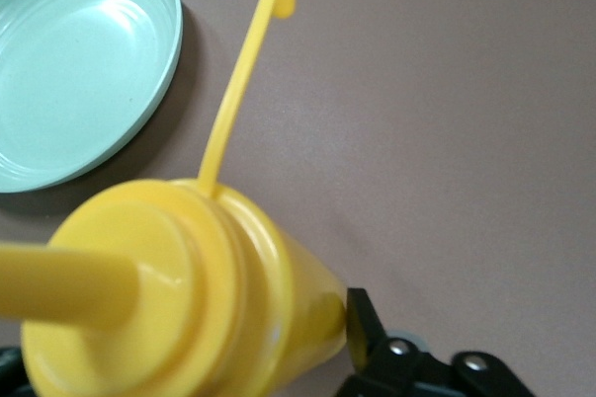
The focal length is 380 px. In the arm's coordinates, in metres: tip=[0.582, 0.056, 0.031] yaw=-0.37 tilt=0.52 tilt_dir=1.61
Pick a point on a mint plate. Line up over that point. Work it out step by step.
Mint plate: pixel (63, 72)
Spot straight below the gripper: (256, 301)
Offset right in the image ~ -0.158 m
Offset up in the image ~ 0.162 m
Image right, in the arm's axes = (cos(yaw), sin(yaw)) = (cos(-0.37), sin(-0.37)) = (0.932, -0.362)
Image up, in the arm's axes = (-sin(yaw), cos(yaw)) = (0.362, 0.932)
Move = offset right * image right + offset up * image up = -0.158 * (0.932, -0.362) + 0.162 * (0.362, 0.932) = (-0.089, 0.208) m
Goal = tip + move = (0.582, 0.056) + (-0.089, 0.208) = (0.493, 0.264) m
Length of the move = sqrt((-0.089)**2 + 0.208**2) = 0.226 m
Lined up already (within 0.02 m)? 0.226 >= 0.02, so no
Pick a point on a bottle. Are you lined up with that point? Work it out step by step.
Bottle: pixel (181, 299)
Spot straight below the gripper: (256, 301)
Offset right in the image ~ 0.020 m, ignoring height (the point only appears left of the landing spot because of the viewpoint)
Offset up in the image ~ 0.000 m
Image right, in the arm's axes = (cos(yaw), sin(yaw)) = (cos(-0.37), sin(-0.37)) = (0.932, -0.362)
Image up, in the arm's axes = (-sin(yaw), cos(yaw)) = (0.362, 0.932)
Move = offset right * image right + offset up * image up = 0.020 * (0.932, -0.362) + 0.000 * (0.362, 0.932) = (0.019, -0.007) m
Goal = tip + move = (0.582, 0.056) + (0.019, -0.007) = (0.601, 0.049) m
Length of the move = sqrt(0.019**2 + (-0.007)**2) = 0.02025 m
Lined up (within 0.02 m)? 0.02025 >= 0.02, so no
